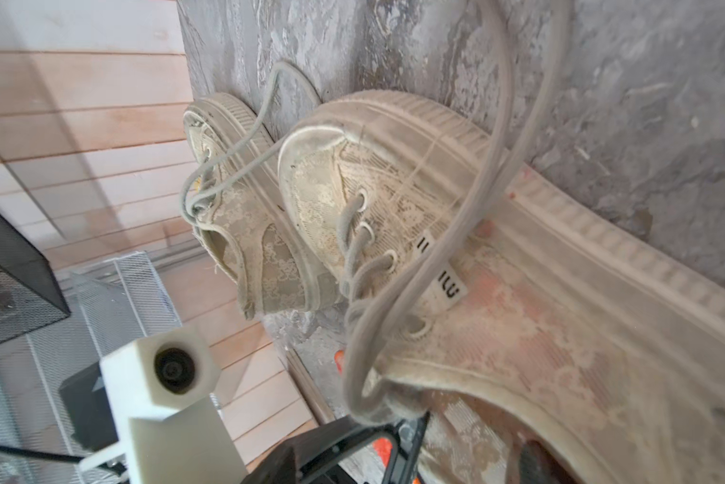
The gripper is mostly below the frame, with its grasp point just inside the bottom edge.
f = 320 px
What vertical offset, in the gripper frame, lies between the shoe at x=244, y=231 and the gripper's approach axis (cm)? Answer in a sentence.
I'd say 1.0 cm up.
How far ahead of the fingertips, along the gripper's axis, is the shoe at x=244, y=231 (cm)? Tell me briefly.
16.6 cm from the fingertips.
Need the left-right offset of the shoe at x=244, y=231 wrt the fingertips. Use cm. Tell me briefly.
Best guess: 12.5 cm to the left.
